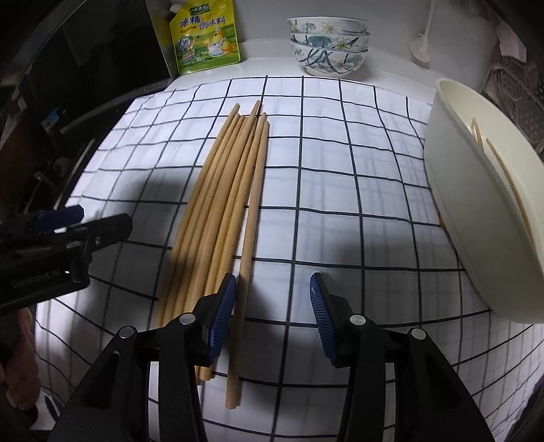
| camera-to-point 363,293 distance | 0.121 m |
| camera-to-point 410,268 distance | 0.125 m |
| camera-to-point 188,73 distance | 0.296 m |
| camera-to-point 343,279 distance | 0.126 m |
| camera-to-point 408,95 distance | 0.238 m |
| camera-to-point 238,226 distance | 0.143 m |
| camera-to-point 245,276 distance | 0.128 m |
